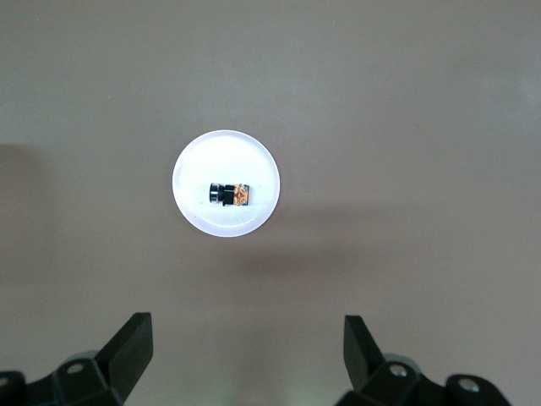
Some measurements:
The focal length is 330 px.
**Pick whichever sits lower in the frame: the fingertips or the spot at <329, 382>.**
The spot at <329, 382>.

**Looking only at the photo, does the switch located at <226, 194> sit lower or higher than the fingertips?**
Higher.

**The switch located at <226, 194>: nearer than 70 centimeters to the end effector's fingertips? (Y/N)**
Y.

